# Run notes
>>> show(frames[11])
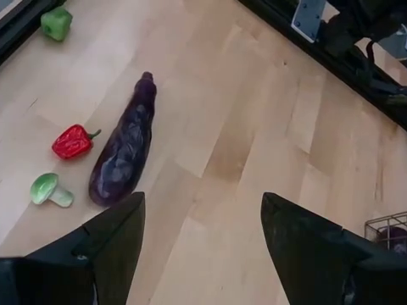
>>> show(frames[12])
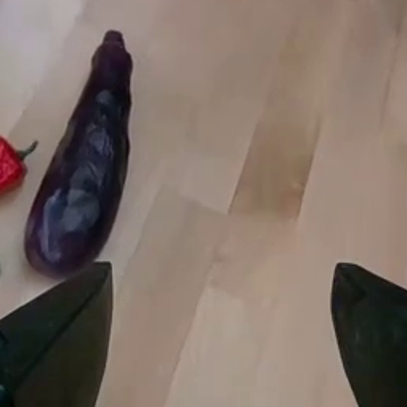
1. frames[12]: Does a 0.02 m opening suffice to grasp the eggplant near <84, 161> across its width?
no
